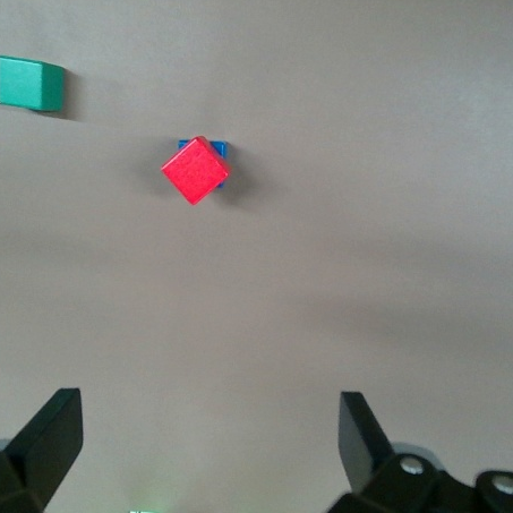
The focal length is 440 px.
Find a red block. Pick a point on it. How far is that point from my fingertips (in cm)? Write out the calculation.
Where the fingertips would meet: pixel (215, 402), depth ≈ 16.4 cm
Red block: pixel (194, 170), depth ≈ 43.3 cm
Ahead = object depth - fingertip depth = 43.3 - 16.4 = 26.9 cm
Right of the fingertips ≈ -3.8 cm
Down from the fingertips ≈ -13.1 cm
Total distance = √(ahead² + right² + down²) = √(26.9² + (-3.8)² + (-13.1)²) = 30.2 cm
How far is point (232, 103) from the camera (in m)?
0.503
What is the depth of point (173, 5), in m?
0.478
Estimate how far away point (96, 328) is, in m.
0.587
